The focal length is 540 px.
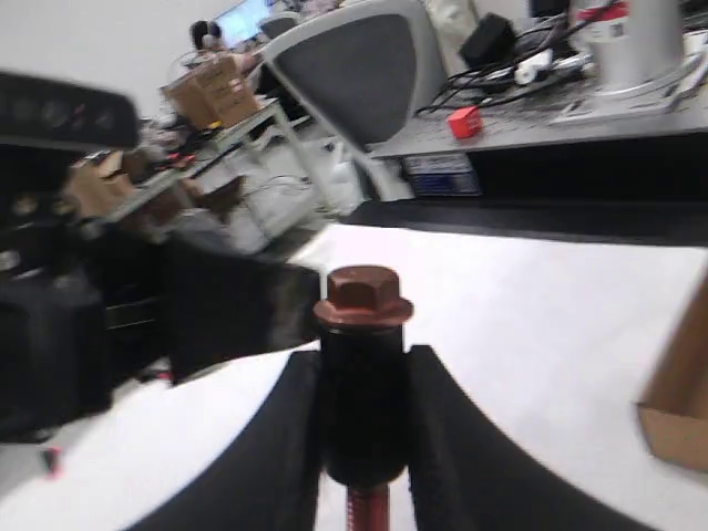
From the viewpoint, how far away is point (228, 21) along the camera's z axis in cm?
352.0

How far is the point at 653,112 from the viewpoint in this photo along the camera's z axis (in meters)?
0.539

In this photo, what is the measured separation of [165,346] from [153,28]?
370.9cm

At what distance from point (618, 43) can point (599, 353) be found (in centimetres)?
33.8

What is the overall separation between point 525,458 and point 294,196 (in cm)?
247.0

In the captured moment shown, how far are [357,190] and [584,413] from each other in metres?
1.150

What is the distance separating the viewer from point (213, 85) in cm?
207.7

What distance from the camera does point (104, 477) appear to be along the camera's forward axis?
0.571 metres

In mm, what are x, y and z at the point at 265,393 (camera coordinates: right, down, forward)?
(-91, 130, 564)

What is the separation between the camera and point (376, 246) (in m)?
0.716

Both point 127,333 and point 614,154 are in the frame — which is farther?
point 614,154

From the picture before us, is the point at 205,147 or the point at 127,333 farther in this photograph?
the point at 205,147

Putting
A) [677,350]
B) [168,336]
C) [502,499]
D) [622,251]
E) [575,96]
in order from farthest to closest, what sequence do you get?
[575,96] → [622,251] → [677,350] → [168,336] → [502,499]

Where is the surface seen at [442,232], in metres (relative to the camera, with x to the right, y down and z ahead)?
(0.110, -0.041, 0.674)

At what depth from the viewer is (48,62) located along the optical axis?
3145mm

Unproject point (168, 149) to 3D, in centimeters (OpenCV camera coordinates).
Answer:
(-72.7, -45.5, 213.1)

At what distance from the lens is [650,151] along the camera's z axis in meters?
0.525

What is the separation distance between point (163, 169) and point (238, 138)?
1.054ft

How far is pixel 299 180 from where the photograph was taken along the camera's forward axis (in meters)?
2.544

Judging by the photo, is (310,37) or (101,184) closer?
(310,37)

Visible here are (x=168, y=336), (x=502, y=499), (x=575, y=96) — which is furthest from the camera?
(x=575, y=96)

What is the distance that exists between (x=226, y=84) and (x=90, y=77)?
164.4 cm

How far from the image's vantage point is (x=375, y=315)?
10.6 cm
